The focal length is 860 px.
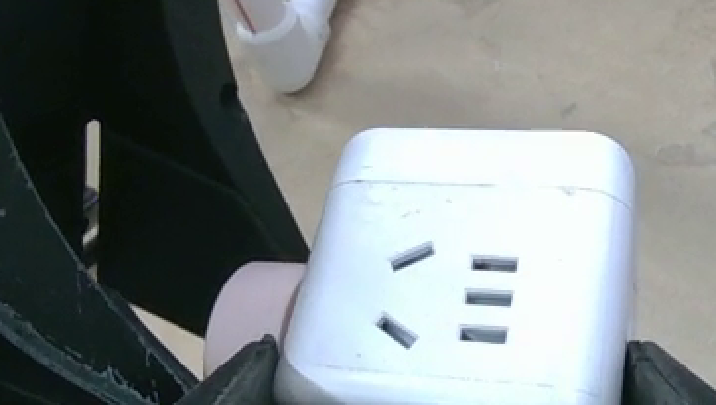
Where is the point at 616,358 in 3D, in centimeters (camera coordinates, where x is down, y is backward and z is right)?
(2.4, -12.9, 4.0)

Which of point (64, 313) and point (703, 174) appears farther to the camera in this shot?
point (703, 174)

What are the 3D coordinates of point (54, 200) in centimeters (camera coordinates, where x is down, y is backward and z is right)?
(0.0, -18.7, -6.2)

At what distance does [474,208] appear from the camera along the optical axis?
0.146 metres

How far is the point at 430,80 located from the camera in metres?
0.472

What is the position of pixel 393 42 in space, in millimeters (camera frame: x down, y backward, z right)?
(-93, -499, 22)

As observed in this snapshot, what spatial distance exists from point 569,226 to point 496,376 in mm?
28

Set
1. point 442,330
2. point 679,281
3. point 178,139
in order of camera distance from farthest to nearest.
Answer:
point 679,281 > point 178,139 > point 442,330

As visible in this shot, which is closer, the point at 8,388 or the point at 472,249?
the point at 472,249

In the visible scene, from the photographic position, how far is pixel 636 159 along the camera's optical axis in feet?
1.310

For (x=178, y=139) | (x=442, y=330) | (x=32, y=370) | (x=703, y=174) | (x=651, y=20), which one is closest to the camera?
(x=442, y=330)

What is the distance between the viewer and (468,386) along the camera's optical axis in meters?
0.130

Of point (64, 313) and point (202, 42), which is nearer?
point (64, 313)

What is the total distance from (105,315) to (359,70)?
1.181 feet

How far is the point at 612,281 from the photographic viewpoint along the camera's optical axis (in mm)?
135

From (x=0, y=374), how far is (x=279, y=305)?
0.051m

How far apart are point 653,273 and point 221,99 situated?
0.243 metres

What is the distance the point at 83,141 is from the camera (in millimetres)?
189

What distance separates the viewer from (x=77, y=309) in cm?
14.7

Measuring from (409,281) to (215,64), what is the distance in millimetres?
67

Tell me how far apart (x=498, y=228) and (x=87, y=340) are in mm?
70

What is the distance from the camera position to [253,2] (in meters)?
0.442

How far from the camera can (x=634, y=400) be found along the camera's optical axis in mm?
121
